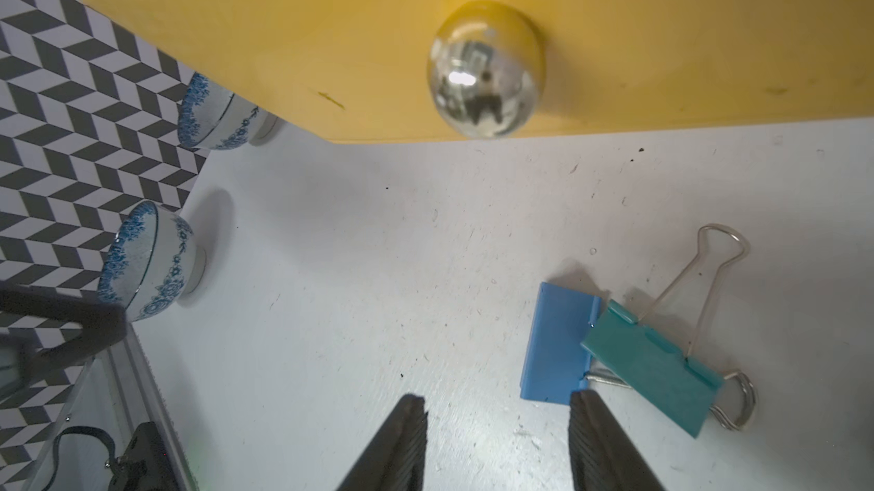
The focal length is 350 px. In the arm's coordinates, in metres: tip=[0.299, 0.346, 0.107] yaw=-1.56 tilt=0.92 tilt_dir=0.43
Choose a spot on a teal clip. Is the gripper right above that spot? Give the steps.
Teal clip: at (676, 382)
Spot straight below the gripper: (554, 379)
Error right in the picture: about 0.047 m
Error up in the picture: about 0.000 m
Picture right, in the arm's axes = (cos(yaw), sin(yaw)) = (cos(-1.56), sin(-1.56)) = (0.011, -1.000)
Picture up, in the arm's axes = (-sin(yaw), cos(yaw)) = (1.000, 0.011)
Move = error right * picture right + error up * picture up = 0.047 * (0.011, -1.000) + 0.000 * (1.000, 0.011) = (0.001, -0.047) m
Target = tip + move = (0.299, 0.346) + (0.001, -0.047) = (0.300, 0.299) m
Distance to move = sqrt(0.001^2 + (-0.047)^2) = 0.047 m
Lined up (within 0.02 m)? 0.047 >= 0.02, so no
